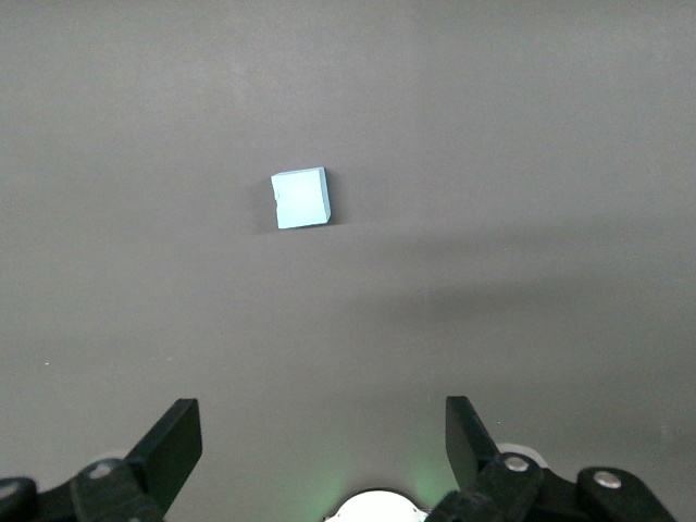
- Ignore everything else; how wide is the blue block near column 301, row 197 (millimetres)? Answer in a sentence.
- A gripper closing on the blue block near column 301, row 197 needs an opening of about 65 mm.
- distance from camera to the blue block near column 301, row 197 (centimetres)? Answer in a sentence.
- Measured from the camera, the blue block near column 301, row 197 is 49.6 cm away.
